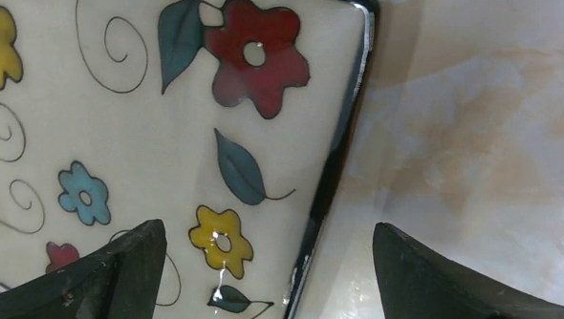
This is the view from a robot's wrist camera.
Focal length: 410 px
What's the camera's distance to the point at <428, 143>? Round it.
It's roughly 0.14 meters from the lens.
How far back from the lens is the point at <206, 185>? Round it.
0.17 meters.
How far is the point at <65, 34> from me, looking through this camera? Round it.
Around 0.17 meters.
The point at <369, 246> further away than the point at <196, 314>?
no
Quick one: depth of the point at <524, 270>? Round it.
Depth: 0.14 meters.
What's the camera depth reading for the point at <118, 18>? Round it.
0.15 meters or so.
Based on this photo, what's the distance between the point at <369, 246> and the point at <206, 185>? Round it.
roughly 0.07 meters
